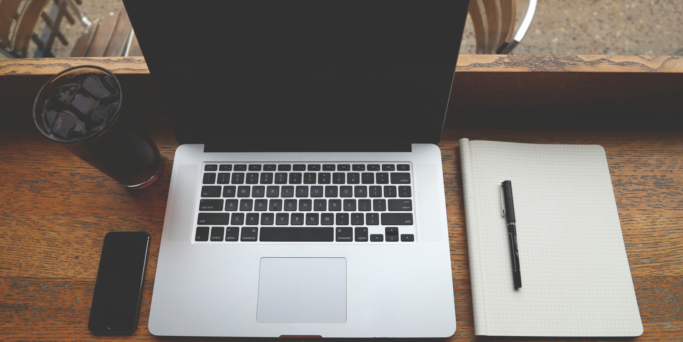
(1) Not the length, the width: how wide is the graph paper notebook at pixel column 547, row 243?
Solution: 198 millimeters
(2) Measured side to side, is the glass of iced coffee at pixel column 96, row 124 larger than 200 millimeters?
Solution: no
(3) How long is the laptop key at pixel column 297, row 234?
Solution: 90 millimeters
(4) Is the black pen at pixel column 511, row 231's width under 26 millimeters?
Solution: yes
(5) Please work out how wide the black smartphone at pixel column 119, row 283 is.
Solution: 55 millimeters
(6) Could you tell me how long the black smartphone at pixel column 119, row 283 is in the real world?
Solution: 125 millimeters
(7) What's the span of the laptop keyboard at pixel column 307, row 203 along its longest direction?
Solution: 274 millimeters
